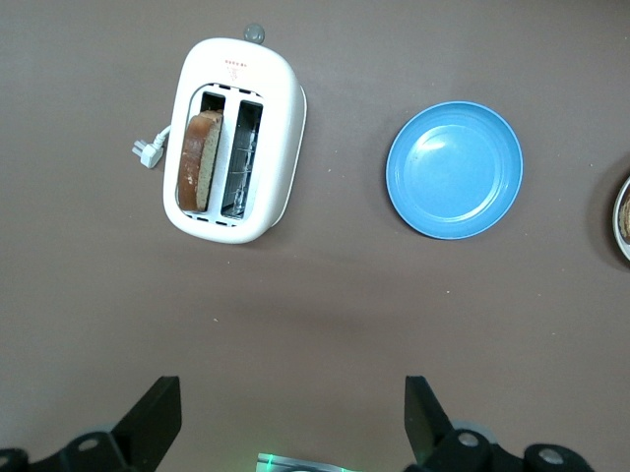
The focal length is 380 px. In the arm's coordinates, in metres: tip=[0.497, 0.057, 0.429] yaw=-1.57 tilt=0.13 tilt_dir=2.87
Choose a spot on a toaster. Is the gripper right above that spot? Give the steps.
Toaster: at (234, 78)
Spot straight below the gripper: (321, 219)
Offset right in the picture ≈ -0.083 m
Offset up in the picture ≈ 0.179 m
Picture right, in the arm's axes = (cos(yaw), sin(yaw)) = (cos(-1.57), sin(-1.57)) = (0.001, -1.000)
Picture up, in the arm's axes = (-sin(yaw), cos(yaw)) = (1.000, 0.001)
Move = offset right × picture right + offset up × picture up = -0.083 × (0.001, -1.000) + 0.179 × (1.000, 0.001) = (0.179, 0.083) m
Target = tip + move = (0.497, 0.057) + (0.179, 0.083) = (0.676, 0.140) m
Length of the move = √(0.179² + 0.083²) = 0.197 m
Lined up (within 0.02 m)? 0.197 ≥ 0.02, so no
